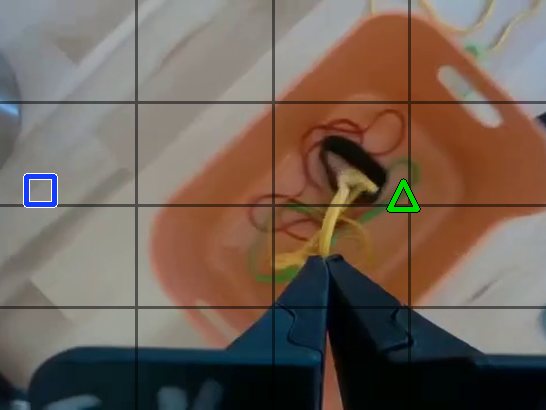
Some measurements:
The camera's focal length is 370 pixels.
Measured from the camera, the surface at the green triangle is 26.7 cm away.
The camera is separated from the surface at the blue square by 26.8 cm.
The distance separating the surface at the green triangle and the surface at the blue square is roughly 26.4 cm.
